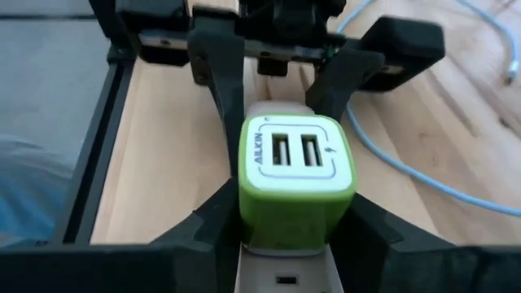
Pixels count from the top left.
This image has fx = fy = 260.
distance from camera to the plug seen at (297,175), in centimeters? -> It's roughly 6.8 centimeters from the lens.
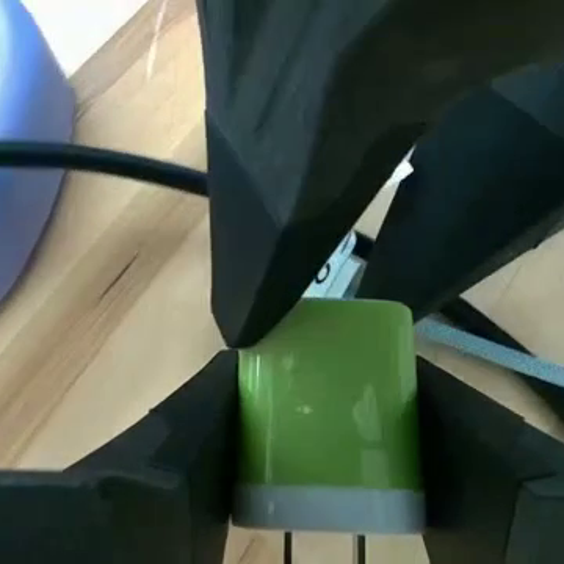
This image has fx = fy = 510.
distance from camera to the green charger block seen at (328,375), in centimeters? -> It's roughly 8.7 centimeters from the lens.
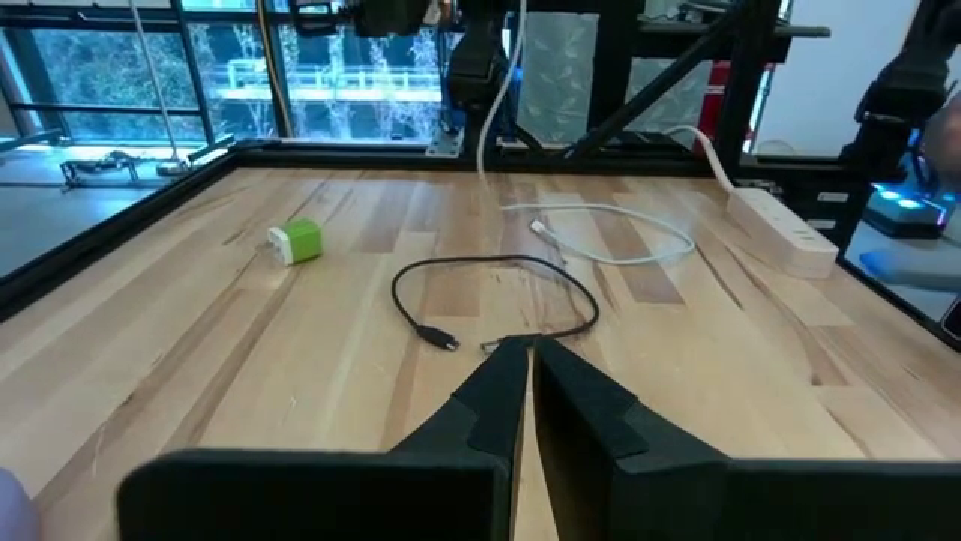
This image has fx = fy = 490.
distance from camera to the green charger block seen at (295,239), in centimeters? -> It's roughly 46.0 centimeters from the lens.
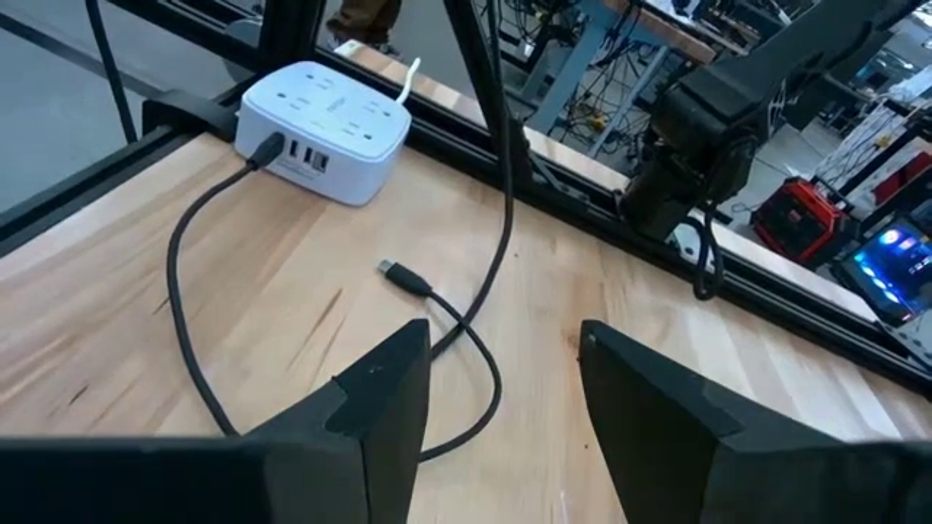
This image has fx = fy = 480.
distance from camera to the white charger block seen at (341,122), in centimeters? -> It's roughly 31.5 centimeters from the lens.
